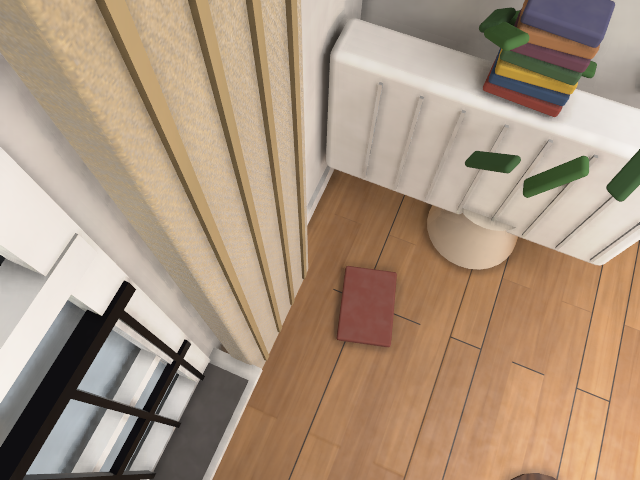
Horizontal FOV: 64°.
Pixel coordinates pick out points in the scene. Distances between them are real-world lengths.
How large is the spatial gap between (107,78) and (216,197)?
36.0cm

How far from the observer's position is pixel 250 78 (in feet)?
2.48

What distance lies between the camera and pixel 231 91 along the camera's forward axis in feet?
2.33

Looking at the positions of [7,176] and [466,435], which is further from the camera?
[466,435]

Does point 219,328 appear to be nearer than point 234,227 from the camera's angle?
No

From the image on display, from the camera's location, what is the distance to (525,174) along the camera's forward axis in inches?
64.26

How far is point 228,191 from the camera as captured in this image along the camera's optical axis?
84.5cm

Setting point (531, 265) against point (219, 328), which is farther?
point (531, 265)

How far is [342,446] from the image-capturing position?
1925 mm

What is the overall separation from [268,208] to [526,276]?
1498mm

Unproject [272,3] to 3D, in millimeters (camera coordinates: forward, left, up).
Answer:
(732, 68, 338)

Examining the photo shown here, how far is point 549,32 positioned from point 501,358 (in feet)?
4.28

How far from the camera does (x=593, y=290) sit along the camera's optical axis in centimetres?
218.5

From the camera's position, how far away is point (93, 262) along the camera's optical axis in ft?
2.57

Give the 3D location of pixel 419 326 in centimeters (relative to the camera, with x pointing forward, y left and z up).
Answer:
(211.3, -41.1, -35.7)

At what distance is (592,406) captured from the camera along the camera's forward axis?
6.540 feet

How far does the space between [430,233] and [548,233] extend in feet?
1.66

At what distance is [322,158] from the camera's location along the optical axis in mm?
2162

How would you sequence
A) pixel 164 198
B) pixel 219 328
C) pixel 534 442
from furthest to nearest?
pixel 534 442, pixel 219 328, pixel 164 198

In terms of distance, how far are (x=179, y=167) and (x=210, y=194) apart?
15.2 centimetres

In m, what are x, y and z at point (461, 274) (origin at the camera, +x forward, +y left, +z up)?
(2.207, -0.610, -0.149)

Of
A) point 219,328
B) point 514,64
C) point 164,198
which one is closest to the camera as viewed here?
point 164,198

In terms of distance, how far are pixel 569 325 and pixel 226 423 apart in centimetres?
145.1
